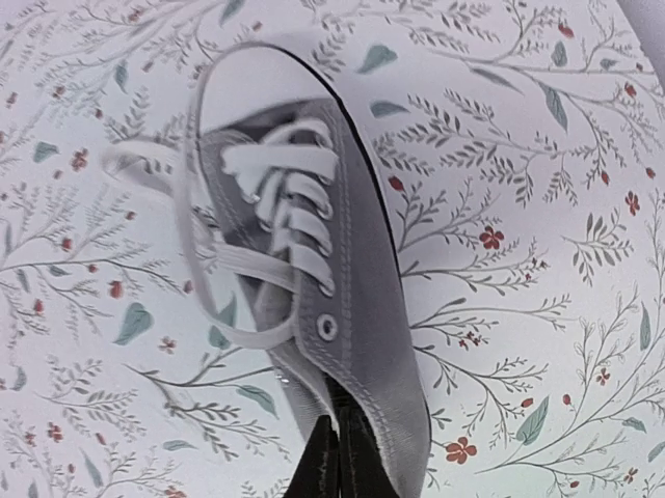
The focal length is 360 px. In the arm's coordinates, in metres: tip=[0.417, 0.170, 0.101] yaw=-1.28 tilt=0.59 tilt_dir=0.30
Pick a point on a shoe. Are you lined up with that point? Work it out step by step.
Shoe: at (277, 156)
Going straight down, the gripper lands at: (340, 370)
Offset right in the picture ~ -0.023 m
Offset up in the picture ~ 0.095 m
Picture right, in the arm's axes = (cos(yaw), sin(yaw)) = (cos(-1.28), sin(-1.28)) = (0.287, -0.958)
Picture up, in the arm's axes = (-sin(yaw), cos(yaw)) = (0.958, 0.287)
Move = offset right * picture right + offset up * picture up = -0.023 * (0.287, -0.958) + 0.095 * (0.958, 0.287) = (0.084, 0.049) m
Goal = tip + move = (0.417, 0.170) + (0.084, 0.049) = (0.501, 0.219) m
Length of the move = sqrt(0.084**2 + 0.049**2) = 0.097 m
Lined up (within 0.02 m)? 0.097 >= 0.02, so no
